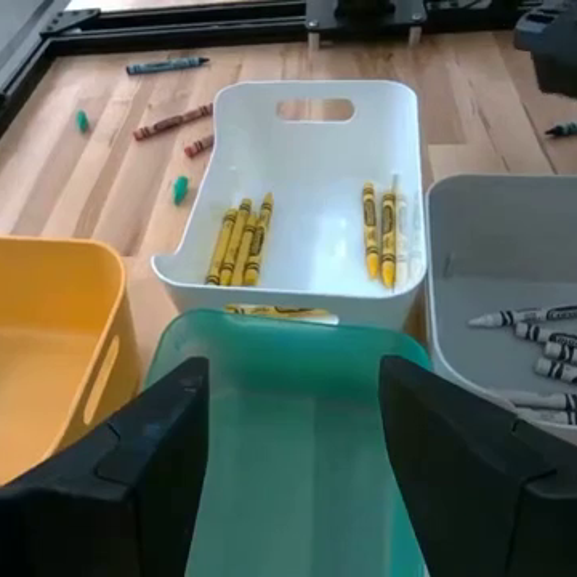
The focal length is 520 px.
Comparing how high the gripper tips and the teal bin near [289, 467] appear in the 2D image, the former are higher.
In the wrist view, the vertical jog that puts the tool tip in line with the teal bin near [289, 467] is 12.5 centimeters down.
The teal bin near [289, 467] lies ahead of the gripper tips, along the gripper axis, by 13.0 centimeters.
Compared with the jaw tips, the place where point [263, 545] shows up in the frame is lower.
